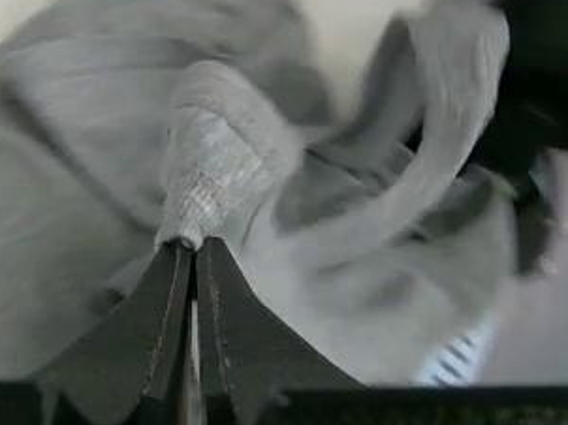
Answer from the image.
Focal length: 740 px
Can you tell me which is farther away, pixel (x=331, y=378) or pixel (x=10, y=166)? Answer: Pixel (x=10, y=166).
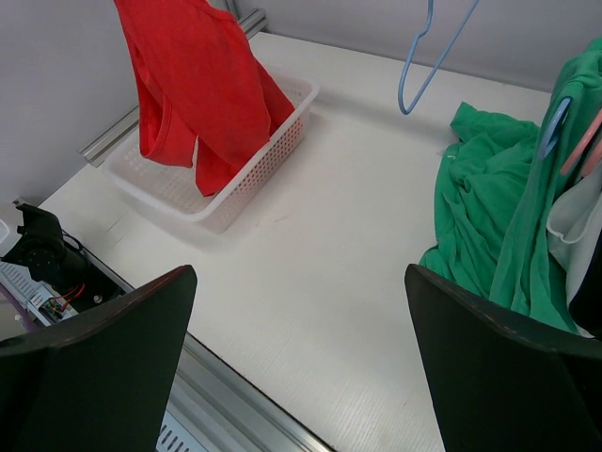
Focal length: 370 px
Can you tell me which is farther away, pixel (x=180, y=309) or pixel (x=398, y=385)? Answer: Pixel (x=398, y=385).
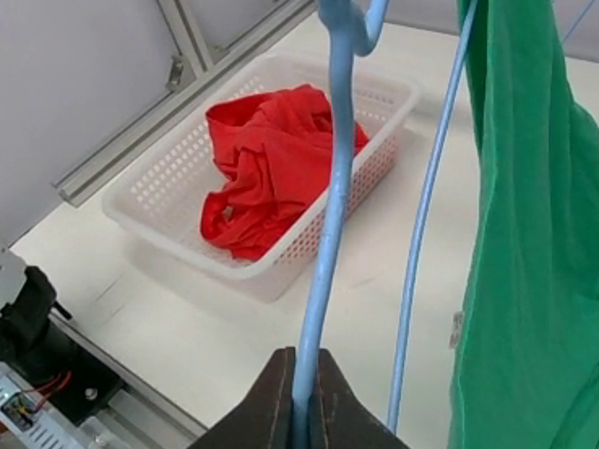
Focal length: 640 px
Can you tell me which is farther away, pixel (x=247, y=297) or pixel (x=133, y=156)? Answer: Pixel (x=133, y=156).
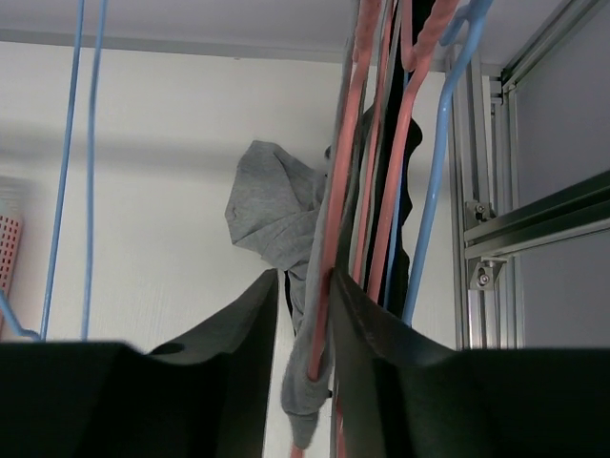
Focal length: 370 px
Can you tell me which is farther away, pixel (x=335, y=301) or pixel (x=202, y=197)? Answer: Pixel (x=202, y=197).
